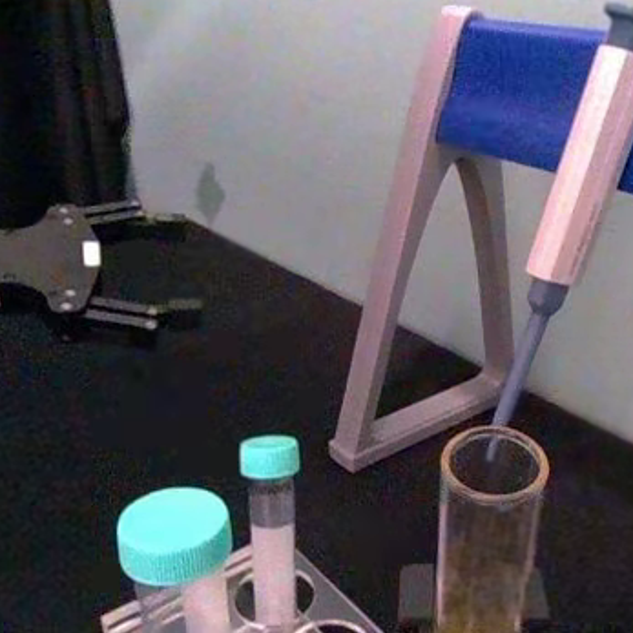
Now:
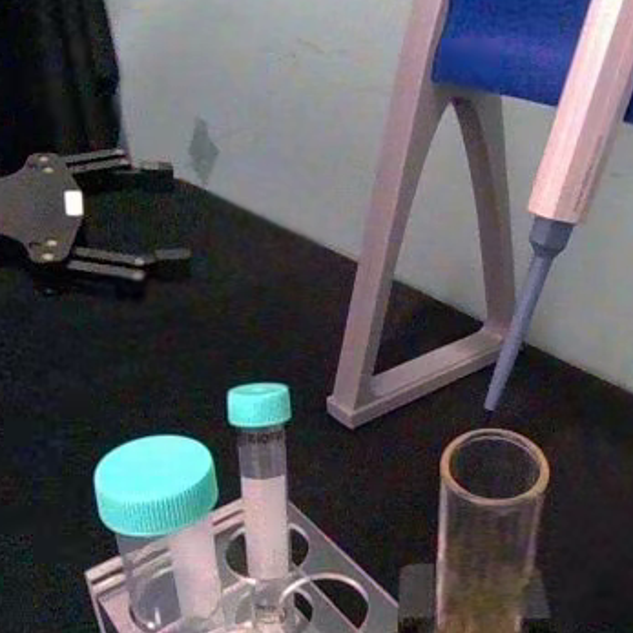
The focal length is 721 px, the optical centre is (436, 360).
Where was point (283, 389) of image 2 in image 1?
[293, 442]
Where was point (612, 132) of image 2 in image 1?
[606, 199]
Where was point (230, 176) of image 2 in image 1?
[237, 219]
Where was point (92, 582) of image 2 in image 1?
[108, 627]
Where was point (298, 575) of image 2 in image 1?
[303, 621]
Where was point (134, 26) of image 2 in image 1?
[146, 75]
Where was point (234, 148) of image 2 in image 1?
[241, 193]
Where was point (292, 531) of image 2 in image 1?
[298, 578]
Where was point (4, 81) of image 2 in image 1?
[19, 124]
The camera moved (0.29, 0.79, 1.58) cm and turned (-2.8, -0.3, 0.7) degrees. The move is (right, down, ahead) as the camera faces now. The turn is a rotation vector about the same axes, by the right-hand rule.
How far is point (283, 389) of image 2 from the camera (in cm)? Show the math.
Same point in image 1: (293, 442)
Lens distortion: small
With the camera's turn undone = (293, 442) rotated by (2.8, 0.3, -0.7) degrees = (298, 408)
Parallax in y = 408 - 389 = 19 px
Pixels from centre = 408 - 360 = 48 px
Depth = (focal length * move down - pixels from centre * move ahead) / parallax = (721 * 0.79 - 48 * 1.58) / 19 = (569.59 - 75.84) / 19 = 493.75 / 19 = 26.0 cm
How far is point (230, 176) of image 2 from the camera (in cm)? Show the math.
Same point in image 1: (237, 219)
Lens distortion: small
With the camera's turn undone = (237, 219) rotated by (2.8, 0.3, -0.7) degrees = (237, 185)
Parallax in y = 185 - 176 = 9 px, too small to triangulate
Depth by eye: about 80.5 cm
